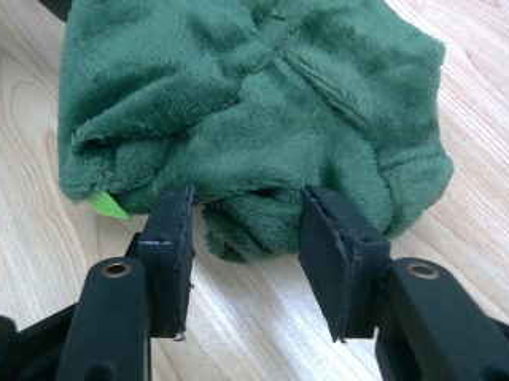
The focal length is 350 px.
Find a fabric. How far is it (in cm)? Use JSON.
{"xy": [247, 99], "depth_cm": 10.7}
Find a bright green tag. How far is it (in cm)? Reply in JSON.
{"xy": [102, 202], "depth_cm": 11.0}
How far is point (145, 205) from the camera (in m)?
0.11
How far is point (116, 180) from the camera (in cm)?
10.4
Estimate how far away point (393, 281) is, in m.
0.07
